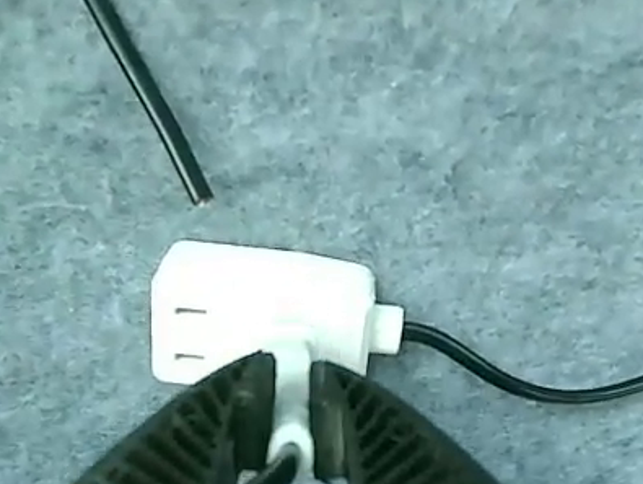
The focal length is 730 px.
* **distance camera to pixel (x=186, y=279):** 16.3 cm
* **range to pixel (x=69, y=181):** 17.0 cm
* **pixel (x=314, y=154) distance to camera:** 16.4 cm
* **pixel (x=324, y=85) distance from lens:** 15.8 cm
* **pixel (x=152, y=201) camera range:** 17.1 cm
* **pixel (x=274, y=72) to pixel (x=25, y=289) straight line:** 8.2 cm
